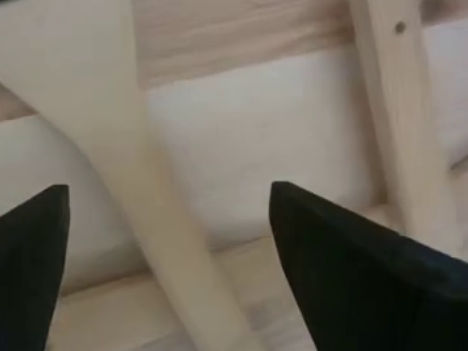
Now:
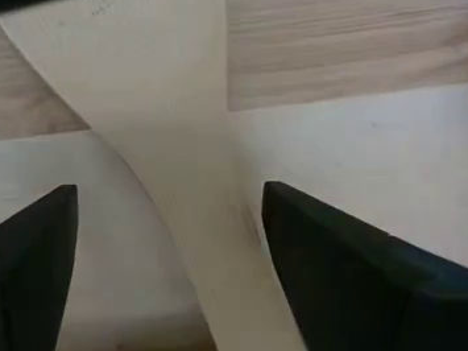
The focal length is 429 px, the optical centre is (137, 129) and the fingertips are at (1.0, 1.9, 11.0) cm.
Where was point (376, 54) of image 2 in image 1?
[245, 37]
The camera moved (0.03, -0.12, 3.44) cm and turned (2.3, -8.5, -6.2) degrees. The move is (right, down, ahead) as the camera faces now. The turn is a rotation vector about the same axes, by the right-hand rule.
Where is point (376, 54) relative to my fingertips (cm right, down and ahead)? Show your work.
Same point in image 1: (245, 37)
Lens distortion: small
Without the rotation = (245, 37) rotated by (-2.3, 8.5, 6.2) degrees = (324, 67)
Disparity in x = 324 - 376 = -52 px
Pixels from centre = 324 - 137 = 187 px
Depth = (focal length · move right - pixels from centre · move ahead) / disparity = (429 · 0.03 - 187 · 3.44) / (-52) = (12.87 - 643.28) / (-52) = -630.41 / (-52) = 12.1 cm
Right of the camera = (x - centre x) · depth / focal length = (376 - 137) · 12.1 / 429 = 6.7 cm
Down from the camera = (y - centre y) · depth / focal length = (54 - 129) · 12.1 / 429 = -2.1 cm
From the fingertips = (right, down, depth) - fingertips = (6.7, -2.1, 12.1) - (1.0, 1.9, 11.0) = (5.7, -4.0, 1.1) cm
Between the fingers? no
